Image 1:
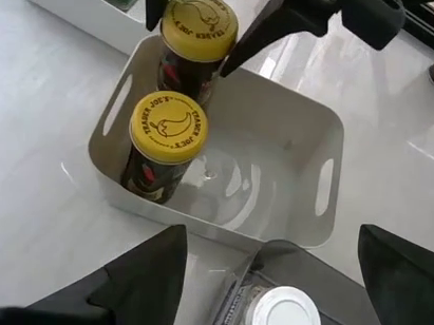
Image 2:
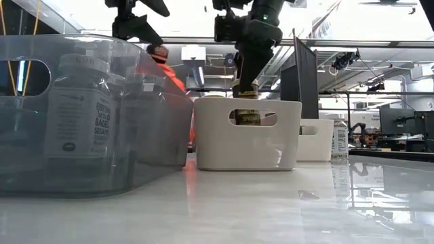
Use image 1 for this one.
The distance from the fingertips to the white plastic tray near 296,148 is 267 millimetres.
